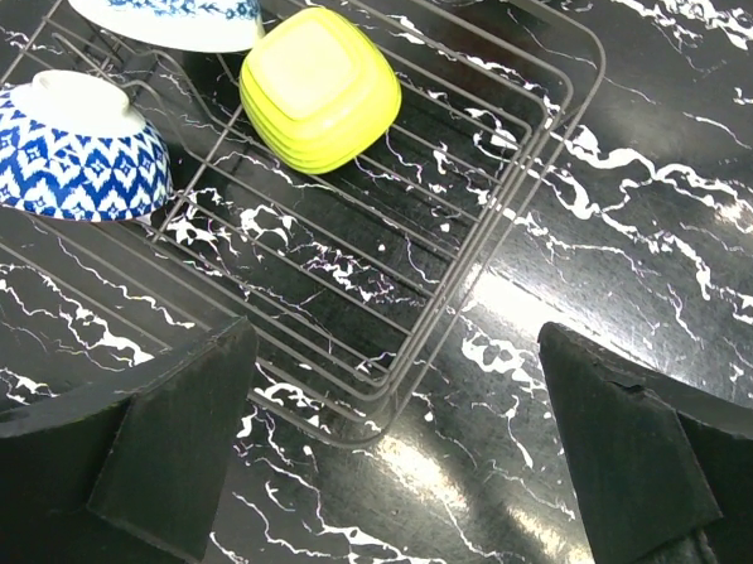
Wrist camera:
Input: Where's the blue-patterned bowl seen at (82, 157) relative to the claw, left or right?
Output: left
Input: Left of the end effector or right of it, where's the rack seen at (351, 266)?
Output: left
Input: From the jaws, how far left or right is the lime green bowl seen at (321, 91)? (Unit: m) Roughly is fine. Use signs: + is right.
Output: -0.05
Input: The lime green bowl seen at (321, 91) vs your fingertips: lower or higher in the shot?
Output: higher
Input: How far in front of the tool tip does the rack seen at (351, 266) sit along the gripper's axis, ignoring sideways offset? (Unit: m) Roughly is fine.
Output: 0.15
